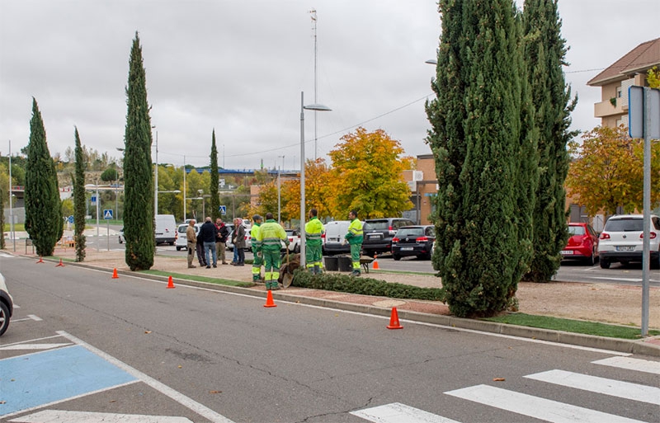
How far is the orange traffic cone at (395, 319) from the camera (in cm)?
963.3
